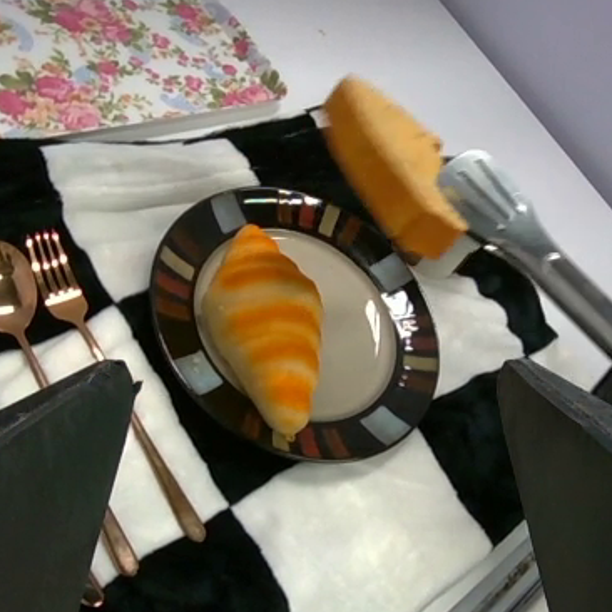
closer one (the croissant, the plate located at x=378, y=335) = The croissant
